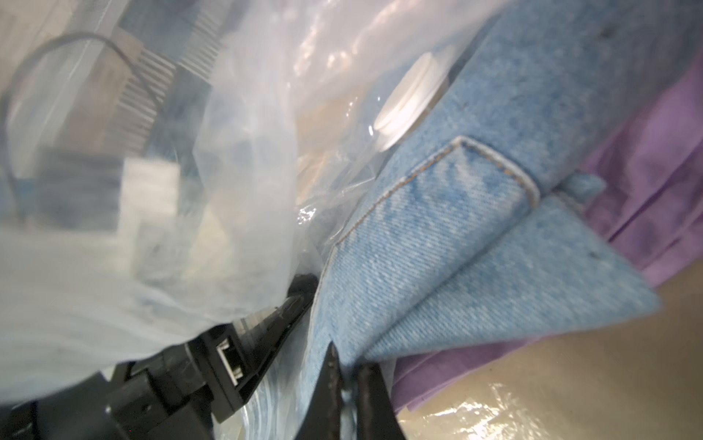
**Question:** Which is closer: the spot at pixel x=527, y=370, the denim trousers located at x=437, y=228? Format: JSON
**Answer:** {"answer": "denim trousers located at x=437, y=228"}

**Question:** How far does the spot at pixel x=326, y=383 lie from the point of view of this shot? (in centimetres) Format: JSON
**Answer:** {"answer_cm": 7.2}

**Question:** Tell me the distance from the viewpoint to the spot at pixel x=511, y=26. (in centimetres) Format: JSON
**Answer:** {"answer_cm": 6.8}

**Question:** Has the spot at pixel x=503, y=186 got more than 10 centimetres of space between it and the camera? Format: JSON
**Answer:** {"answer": false}

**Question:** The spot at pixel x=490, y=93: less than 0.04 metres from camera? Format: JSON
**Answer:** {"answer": false}

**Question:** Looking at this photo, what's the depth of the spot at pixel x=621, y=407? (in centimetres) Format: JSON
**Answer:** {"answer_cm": 12.2}

